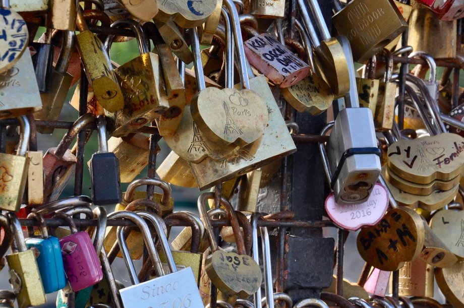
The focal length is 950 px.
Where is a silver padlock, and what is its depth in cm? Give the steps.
Pixel: (352, 146)
Edge pixels: (345, 37), (354, 202)
Size in pixels = √((354 − 345)² + (202 − 37)²) = 165 px
True size ≈ 10.7 cm
Depth = focal length × true size / size in pixels = 950 × 10.7 / 165 = 61.6 cm
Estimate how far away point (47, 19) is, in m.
0.532
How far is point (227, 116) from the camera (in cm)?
53.5
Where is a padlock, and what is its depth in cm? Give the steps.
Pixel: (255, 149)
Edge pixels: (232, 4), (237, 176)
Size in pixels = √((237 − 232)² + (176 − 4)²) = 172 px
True size ≈ 10.4 cm
Depth = focal length × true size / size in pixels = 950 × 10.4 / 172 = 57.4 cm
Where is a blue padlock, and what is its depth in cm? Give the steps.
Pixel: (47, 256)
Edge pixels: (34, 212), (57, 290)
Size in pixels = √((57 − 34)² + (290 − 212)²) = 81 px
True size ≈ 4.4 cm
Depth = focal length × true size / size in pixels = 950 × 4.4 / 81 = 51.6 cm
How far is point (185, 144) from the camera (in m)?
0.558
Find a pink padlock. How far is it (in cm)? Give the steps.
Pixel: (79, 257)
Edge pixels: (64, 213), (88, 286)
Size in pixels = √((88 − 64)² + (286 − 213)²) = 77 px
True size ≈ 4.2 cm
Depth = focal length × true size / size in pixels = 950 × 4.2 / 77 = 51.8 cm
